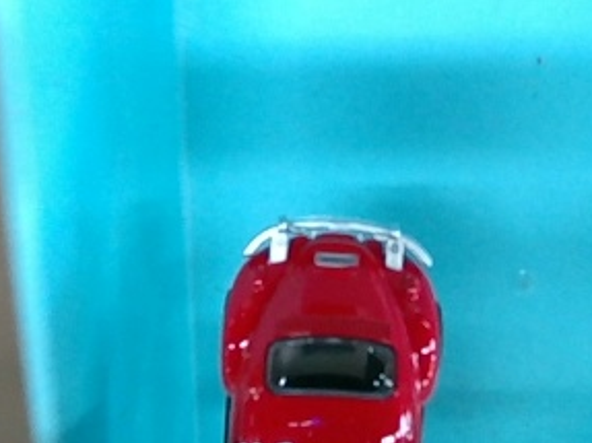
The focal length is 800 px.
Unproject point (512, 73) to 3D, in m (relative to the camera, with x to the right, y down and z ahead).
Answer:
(0.065, -0.045, 0.235)

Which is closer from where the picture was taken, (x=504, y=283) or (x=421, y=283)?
(x=421, y=283)

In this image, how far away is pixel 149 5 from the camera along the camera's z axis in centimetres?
21.7

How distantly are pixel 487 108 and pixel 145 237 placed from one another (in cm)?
10.7

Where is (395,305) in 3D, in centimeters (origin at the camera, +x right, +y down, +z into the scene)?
(2.1, 1.8, 16.5)

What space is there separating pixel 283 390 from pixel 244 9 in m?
0.126

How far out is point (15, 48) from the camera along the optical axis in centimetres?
15.1

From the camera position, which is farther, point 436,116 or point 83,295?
point 436,116

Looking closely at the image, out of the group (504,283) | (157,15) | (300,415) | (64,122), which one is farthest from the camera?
(504,283)

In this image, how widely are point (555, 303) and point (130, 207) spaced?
0.454ft

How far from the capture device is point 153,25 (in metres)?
0.219

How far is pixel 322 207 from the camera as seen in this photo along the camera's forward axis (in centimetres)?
25.1

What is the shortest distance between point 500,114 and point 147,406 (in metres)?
0.133

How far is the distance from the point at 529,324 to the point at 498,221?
3.8 cm

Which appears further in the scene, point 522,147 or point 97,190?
point 522,147

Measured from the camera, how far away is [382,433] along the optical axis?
5.70 inches

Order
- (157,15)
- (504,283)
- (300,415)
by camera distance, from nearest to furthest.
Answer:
(300,415) → (157,15) → (504,283)

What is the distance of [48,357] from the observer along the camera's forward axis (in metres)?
0.168

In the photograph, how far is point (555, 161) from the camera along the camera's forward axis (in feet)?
0.792

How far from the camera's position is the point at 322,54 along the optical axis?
0.237 metres

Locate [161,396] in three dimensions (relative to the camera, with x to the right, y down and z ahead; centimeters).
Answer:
(-3.9, 5.1, 23.8)

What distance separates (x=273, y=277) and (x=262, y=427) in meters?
0.037

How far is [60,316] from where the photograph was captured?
0.174 m
